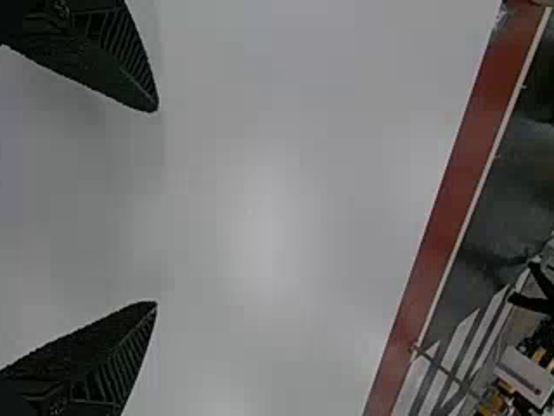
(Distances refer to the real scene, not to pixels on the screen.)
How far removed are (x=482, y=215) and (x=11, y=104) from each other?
333.5cm

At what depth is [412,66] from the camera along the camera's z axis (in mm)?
322

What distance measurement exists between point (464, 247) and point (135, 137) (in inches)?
128.74

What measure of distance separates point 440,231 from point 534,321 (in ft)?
20.445

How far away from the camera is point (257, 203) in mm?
281

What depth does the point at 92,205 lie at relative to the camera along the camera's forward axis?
0.683ft

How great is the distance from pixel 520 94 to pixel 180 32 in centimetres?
294.3

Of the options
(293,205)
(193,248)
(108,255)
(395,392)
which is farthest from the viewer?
(395,392)

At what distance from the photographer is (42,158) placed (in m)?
0.184

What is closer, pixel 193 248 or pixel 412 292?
pixel 193 248

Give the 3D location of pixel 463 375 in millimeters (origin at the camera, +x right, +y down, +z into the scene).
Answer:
(2610, 2350, 5046)

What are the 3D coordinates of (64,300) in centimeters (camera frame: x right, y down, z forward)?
(-12.1, 5.3, 22.3)

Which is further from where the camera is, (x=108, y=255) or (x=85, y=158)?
(x=108, y=255)

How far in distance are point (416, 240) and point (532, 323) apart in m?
8.396

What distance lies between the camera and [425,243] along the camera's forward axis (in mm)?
2542

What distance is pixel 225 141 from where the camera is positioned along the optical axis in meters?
0.241

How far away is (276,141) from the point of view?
0.870 ft

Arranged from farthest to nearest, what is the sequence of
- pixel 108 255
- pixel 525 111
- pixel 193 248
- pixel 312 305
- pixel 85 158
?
pixel 525 111
pixel 312 305
pixel 193 248
pixel 108 255
pixel 85 158

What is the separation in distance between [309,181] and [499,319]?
5.984 m

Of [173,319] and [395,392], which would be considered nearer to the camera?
[173,319]

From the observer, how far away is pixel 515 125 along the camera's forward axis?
262.9cm

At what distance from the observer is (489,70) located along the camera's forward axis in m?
2.087

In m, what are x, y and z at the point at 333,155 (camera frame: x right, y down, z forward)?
(0.047, -0.044, 0.310)
